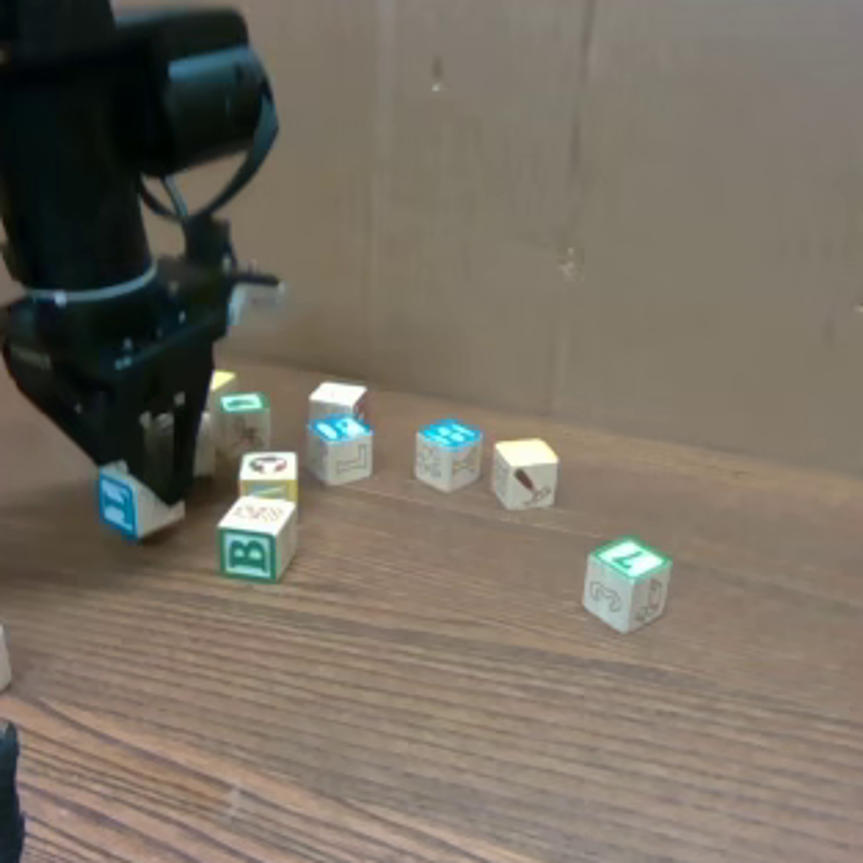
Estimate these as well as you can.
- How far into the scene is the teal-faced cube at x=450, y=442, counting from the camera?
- 53.3 cm
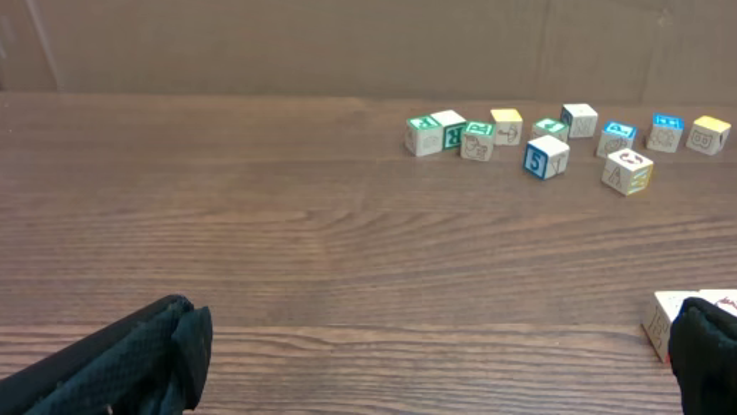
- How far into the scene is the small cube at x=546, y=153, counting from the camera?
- 44.6 cm
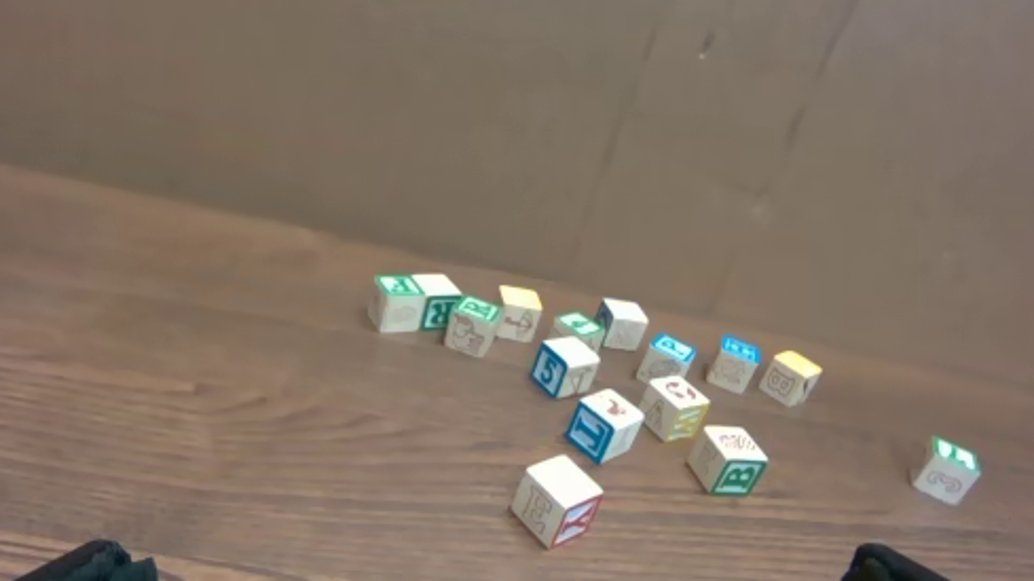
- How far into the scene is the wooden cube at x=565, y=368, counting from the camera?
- 45.8 cm
